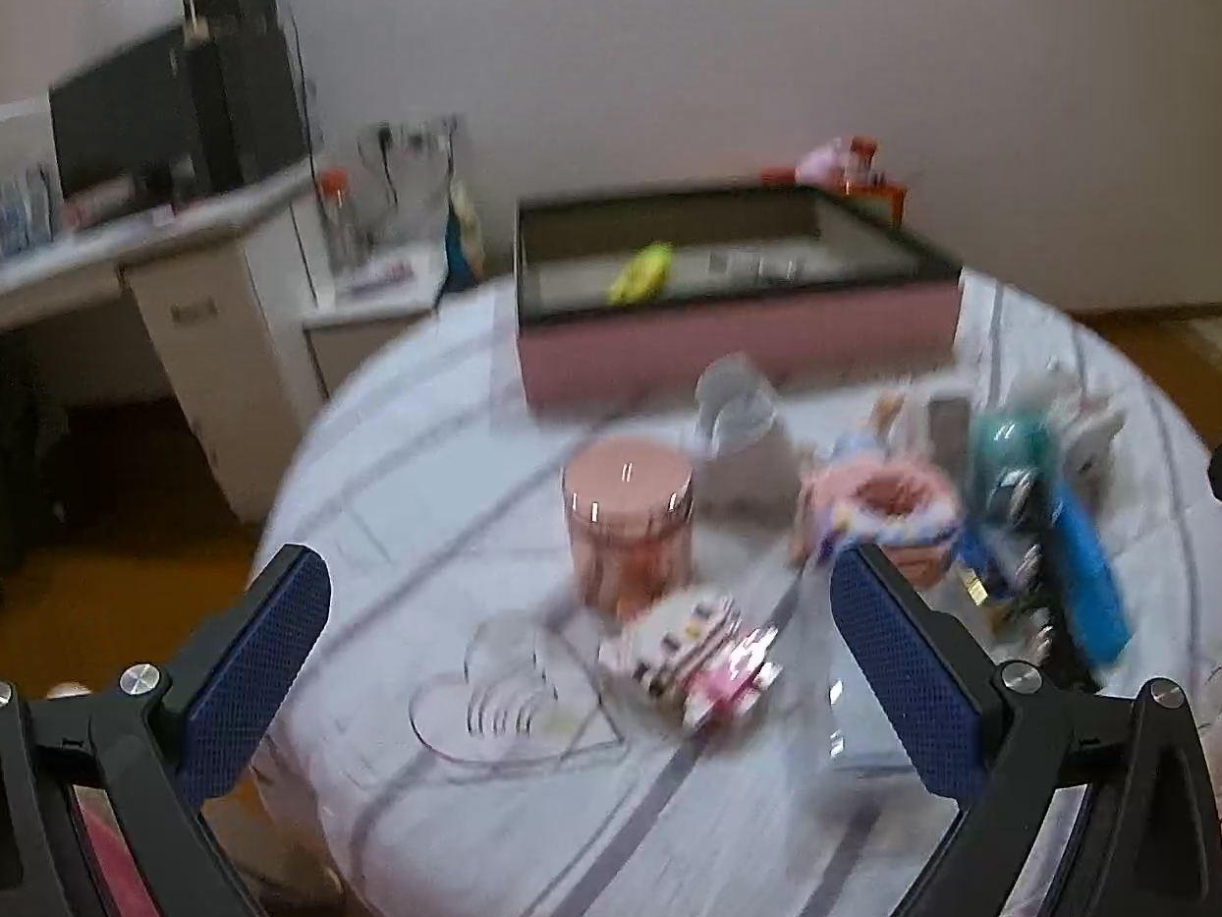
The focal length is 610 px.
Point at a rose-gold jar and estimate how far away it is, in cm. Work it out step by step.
Location: (630, 487)
Edge pixels: (569, 530), (692, 525)
Apparent span = √((692 - 569)² + (530 - 525)²) = 123 px
Real span ≈ 4.1 cm
Distance = focal length × real span / apparent span = 610 × 4.1 / 123 = 20.3 cm
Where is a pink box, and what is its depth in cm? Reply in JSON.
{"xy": [848, 310], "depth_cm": 32.6}
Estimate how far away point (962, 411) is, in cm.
21.7
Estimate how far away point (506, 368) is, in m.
0.372
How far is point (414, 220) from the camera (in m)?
1.470
